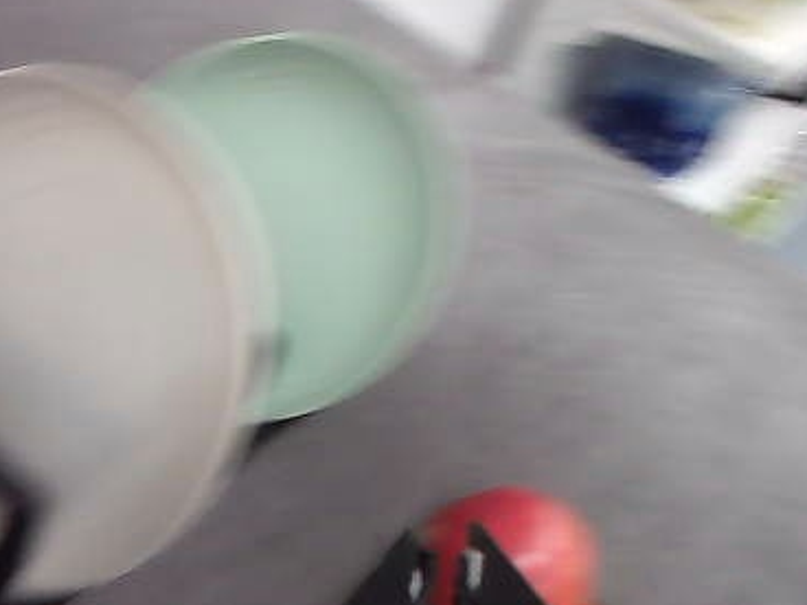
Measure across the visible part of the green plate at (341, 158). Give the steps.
Actual span ≈ 18.7 cm
Edges: (271, 36), (386, 370)
Span in the image = √((386 − 271)² + (370 − 36)²) = 353 px
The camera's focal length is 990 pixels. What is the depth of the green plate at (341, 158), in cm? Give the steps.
Distance from the camera = focal length × actual span / span in the image = 990 × 18.7 / 353 = 52.4 cm
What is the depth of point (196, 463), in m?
0.38
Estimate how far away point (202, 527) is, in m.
0.48
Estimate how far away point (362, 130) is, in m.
0.54
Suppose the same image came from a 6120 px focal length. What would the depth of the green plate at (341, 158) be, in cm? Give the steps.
Distance from the camera = focal length × actual span / span in the image = 6120 × 18.7 / 353 = 324.2 cm
